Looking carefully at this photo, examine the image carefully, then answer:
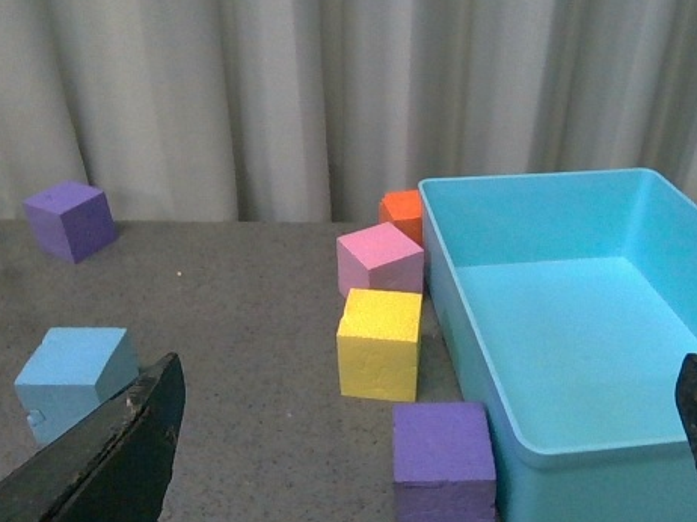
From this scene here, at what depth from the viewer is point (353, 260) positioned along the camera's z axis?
0.534 m

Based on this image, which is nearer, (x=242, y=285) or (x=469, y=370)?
(x=469, y=370)

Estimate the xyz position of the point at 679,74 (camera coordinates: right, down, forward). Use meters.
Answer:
(0.357, -0.201, 0.624)

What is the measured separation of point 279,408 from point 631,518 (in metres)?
0.250

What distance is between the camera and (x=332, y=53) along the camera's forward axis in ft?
2.120

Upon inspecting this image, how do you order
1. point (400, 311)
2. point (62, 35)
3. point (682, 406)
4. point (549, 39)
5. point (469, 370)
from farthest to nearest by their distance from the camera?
1. point (62, 35)
2. point (549, 39)
3. point (400, 311)
4. point (469, 370)
5. point (682, 406)

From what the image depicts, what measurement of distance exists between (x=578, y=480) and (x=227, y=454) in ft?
0.778

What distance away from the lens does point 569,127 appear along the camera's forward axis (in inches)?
27.08

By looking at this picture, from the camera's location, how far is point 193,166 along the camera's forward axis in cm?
68.1

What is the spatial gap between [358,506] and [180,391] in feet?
1.065

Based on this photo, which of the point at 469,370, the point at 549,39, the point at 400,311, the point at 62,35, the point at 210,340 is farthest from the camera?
the point at 62,35

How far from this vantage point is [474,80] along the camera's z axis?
0.670m

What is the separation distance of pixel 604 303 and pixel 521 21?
29.7 centimetres

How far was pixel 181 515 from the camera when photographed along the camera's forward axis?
15.48 inches

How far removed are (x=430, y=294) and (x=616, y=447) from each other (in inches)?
11.14

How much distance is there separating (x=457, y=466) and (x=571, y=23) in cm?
48.8

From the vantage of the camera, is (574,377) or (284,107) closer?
(574,377)

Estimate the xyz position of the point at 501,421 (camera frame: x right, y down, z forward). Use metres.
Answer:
(0.087, 0.090, 0.340)

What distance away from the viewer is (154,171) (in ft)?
2.265

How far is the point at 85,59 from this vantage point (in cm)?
64.6

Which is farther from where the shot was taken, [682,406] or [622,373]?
[622,373]

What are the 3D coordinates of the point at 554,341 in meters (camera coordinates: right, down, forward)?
(0.179, 0.070, 0.517)

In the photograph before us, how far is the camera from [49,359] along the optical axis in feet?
1.406
